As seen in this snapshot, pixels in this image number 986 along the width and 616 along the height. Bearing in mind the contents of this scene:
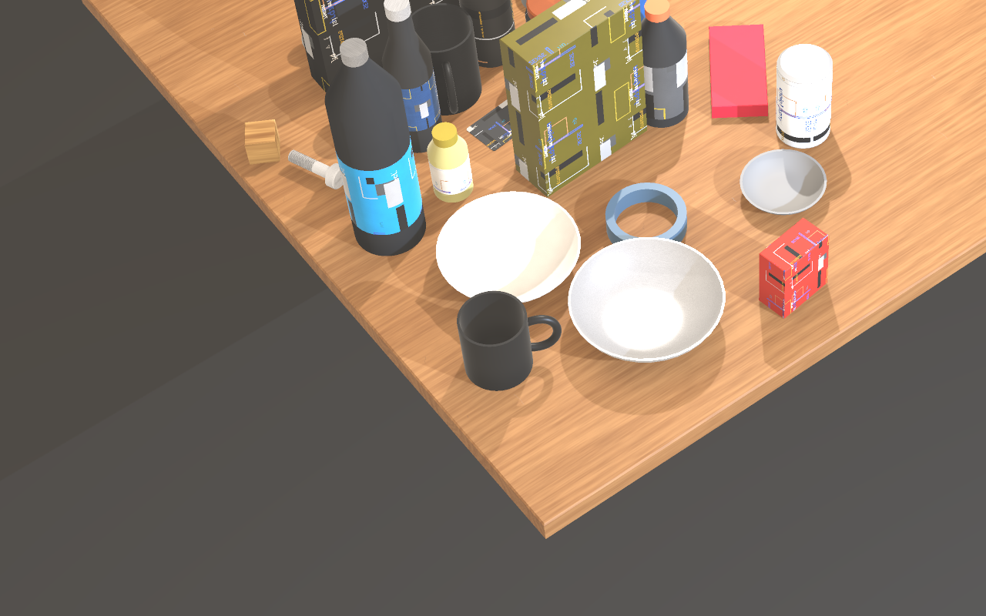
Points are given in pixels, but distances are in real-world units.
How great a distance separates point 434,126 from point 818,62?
18.19 inches

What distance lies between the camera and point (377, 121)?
7.928ft

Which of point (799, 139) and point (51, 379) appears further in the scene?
point (51, 379)

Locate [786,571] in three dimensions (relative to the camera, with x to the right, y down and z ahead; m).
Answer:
(0.409, 0.368, 3.012)

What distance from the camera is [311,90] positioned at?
9.124 ft

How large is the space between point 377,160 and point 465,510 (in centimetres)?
81.1

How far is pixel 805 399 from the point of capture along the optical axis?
125.48 inches

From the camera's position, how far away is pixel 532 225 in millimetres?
2592

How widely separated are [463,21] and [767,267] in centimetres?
53.5

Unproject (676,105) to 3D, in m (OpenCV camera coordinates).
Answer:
(0.226, -0.249, 2.660)

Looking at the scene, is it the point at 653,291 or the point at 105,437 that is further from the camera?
the point at 105,437

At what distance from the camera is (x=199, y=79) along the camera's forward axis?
281.2cm

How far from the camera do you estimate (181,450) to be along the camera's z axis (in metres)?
3.238

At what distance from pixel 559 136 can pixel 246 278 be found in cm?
99.5

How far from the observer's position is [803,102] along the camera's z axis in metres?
2.570

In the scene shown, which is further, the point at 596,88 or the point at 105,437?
the point at 105,437

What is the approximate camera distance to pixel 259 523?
3144 mm
